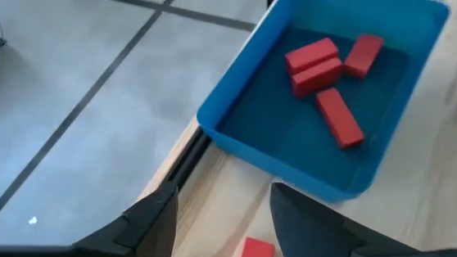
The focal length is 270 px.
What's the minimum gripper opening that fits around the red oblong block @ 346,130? About 28 millimeters
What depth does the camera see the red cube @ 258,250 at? About 258 millimeters
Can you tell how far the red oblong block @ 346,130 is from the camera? About 302 millimeters
